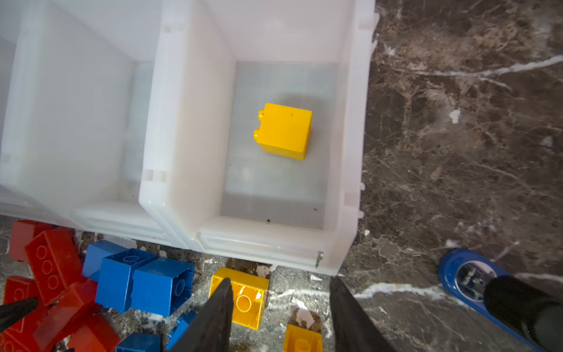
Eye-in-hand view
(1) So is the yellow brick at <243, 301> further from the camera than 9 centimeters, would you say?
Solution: yes
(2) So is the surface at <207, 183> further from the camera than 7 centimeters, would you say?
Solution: yes
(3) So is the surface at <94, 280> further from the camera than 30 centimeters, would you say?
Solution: no
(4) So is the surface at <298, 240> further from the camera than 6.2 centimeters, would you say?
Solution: yes
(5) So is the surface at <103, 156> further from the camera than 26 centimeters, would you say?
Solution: no
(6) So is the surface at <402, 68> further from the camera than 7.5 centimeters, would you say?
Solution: yes
